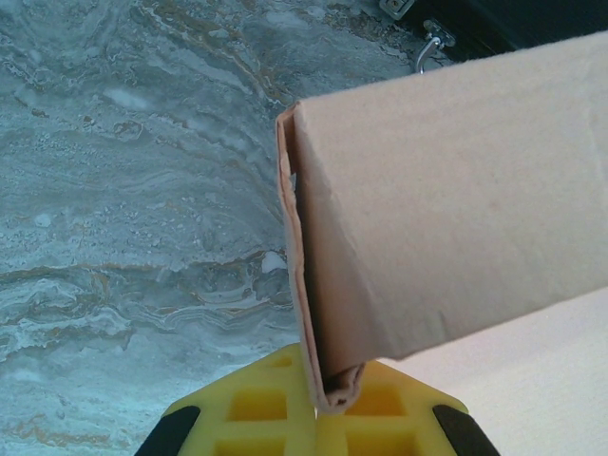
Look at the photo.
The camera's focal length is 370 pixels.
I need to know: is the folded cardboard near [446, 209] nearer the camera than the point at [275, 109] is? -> yep
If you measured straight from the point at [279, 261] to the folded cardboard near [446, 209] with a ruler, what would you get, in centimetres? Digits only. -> 28
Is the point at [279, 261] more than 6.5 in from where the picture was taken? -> yep
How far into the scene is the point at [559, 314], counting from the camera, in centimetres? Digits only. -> 15
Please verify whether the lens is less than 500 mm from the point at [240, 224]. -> yep
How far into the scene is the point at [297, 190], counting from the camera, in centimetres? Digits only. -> 6
